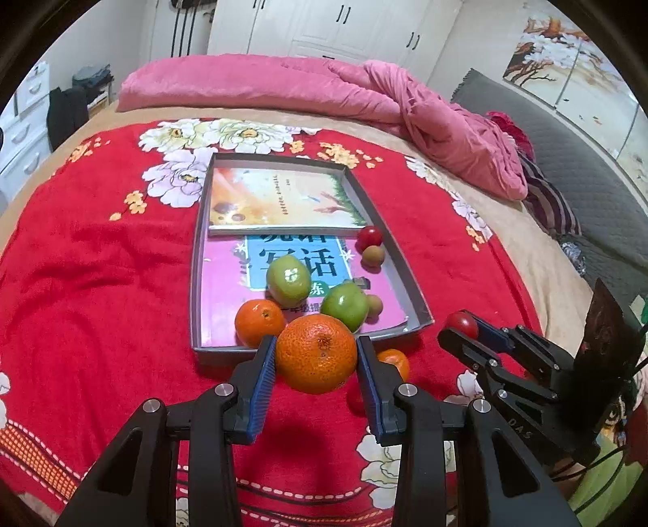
[request] Range to the spot at pixel (176,288)? Give it in cm.
[reply] 21.5 centimeters.
[request] How far does the spot at pixel (397,91) sit from the orange at (316,354)? Give it in cm.
[reply] They're about 95.0 centimeters apart.
[request] How far does the orange at (316,354) lie from the point of view of this shot? Give it in cm.
[reply] 10.0 centimeters, roughly.
[request] What's the additional depth of the spot at pixel (475,382) compared with the spot at pixel (491,410)? Give it in cm.
[reply] That's about 17.5 centimeters.
